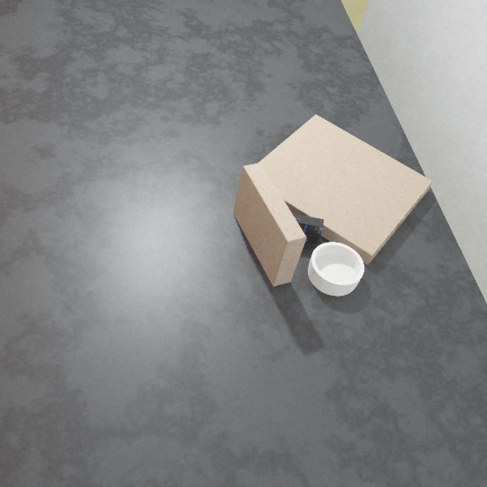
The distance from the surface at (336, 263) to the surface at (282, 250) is 0.110 meters.
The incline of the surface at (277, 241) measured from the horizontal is 90 degrees.
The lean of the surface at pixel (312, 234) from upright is 0 degrees.
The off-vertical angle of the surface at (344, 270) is 90 degrees.
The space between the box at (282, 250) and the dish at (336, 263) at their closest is 0.025 meters.
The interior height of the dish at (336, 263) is 0.019 meters.
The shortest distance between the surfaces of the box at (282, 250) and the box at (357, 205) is 0.030 meters.
